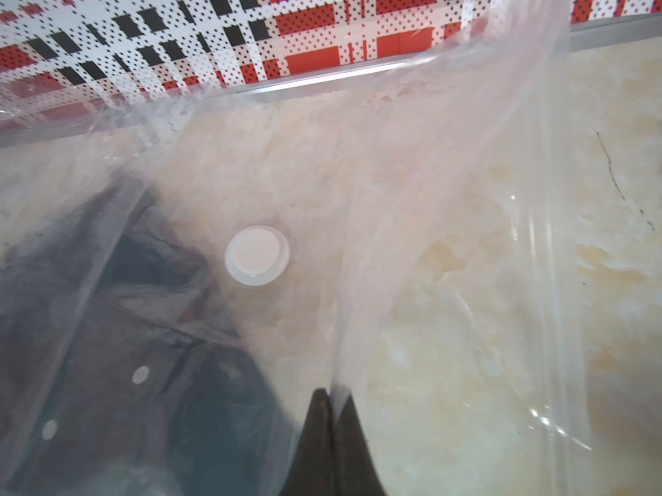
Can you tell how far point x=543, y=206 is from the camera? I need it in centimeters.
=> Approx. 23.5 centimetres
Can you tell how far point x=322, y=219 is from the camera? I need it in centimeters.
=> Approx. 25.8 centimetres
Can you tell how far point x=578, y=302 is from the camera? I need it in centimeters.
=> Approx. 20.7 centimetres
Can you tell how far point x=267, y=32 is from the camera? I need it in centimeters.
=> Approx. 32.4 centimetres
Can you tell how far point x=599, y=442 is from the camera? I need it in centimeters.
=> Approx. 17.9 centimetres
